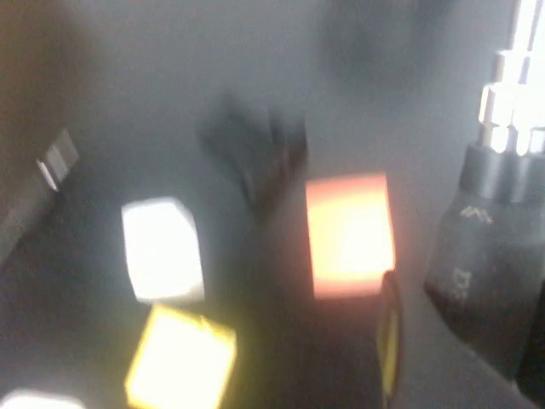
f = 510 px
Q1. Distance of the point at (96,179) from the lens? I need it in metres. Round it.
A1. The camera is 0.44 metres from the point at (96,179).

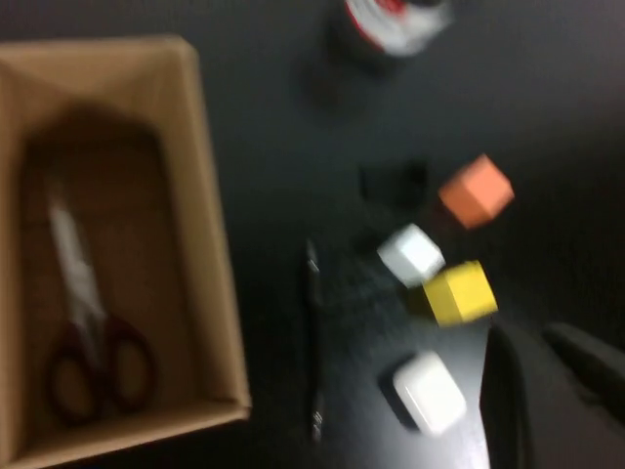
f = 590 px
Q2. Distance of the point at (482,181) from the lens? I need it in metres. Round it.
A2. The camera is 0.49 metres from the point at (482,181).

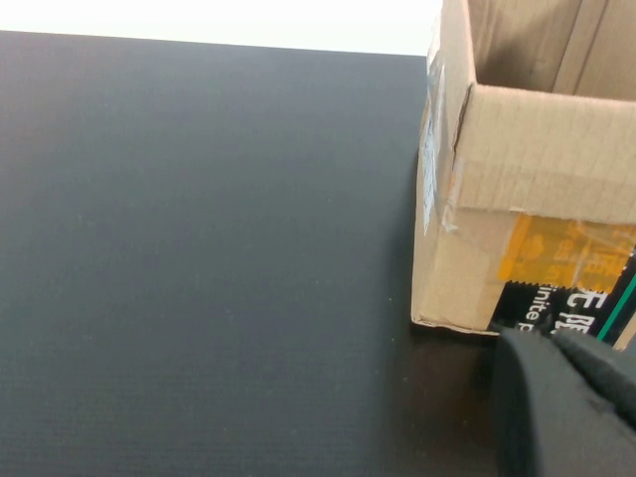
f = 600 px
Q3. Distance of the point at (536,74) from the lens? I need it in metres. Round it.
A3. The camera is 0.41 metres from the point at (536,74).

